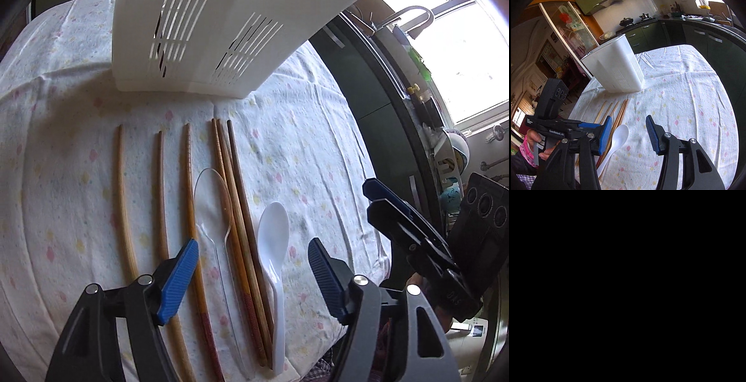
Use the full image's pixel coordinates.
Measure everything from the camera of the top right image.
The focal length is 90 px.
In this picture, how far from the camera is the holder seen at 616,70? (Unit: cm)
roughly 21.8cm
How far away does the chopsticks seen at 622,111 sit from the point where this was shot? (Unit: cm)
roughly 24.0cm
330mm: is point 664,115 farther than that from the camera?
no
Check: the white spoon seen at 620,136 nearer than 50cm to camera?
yes
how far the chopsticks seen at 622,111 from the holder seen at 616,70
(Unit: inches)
roughly 4.3in
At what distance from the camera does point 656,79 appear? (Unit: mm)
roughly 264mm
